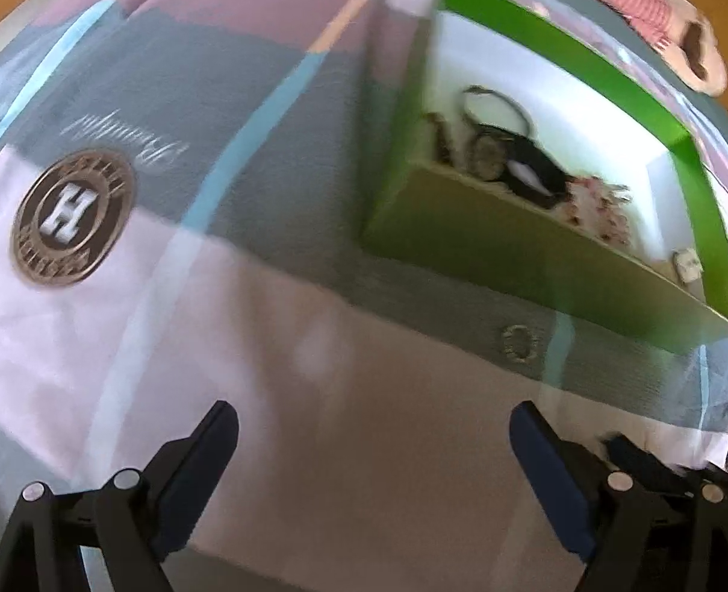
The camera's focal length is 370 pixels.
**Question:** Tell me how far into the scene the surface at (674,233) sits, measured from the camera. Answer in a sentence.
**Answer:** The depth of the surface at (674,233) is 240 mm.

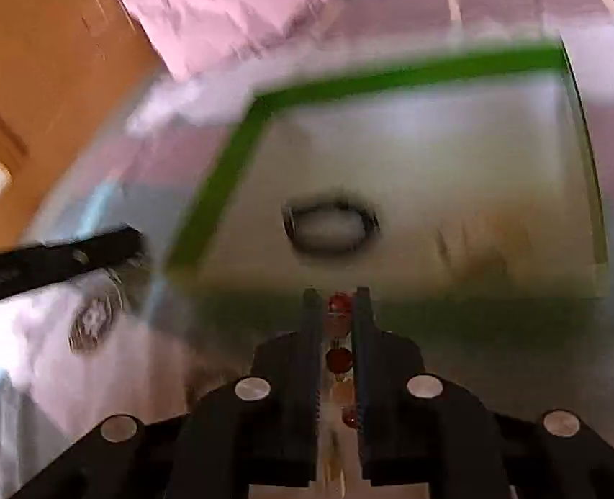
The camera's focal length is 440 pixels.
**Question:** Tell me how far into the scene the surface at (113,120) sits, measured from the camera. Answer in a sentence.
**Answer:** The depth of the surface at (113,120) is 670 mm.

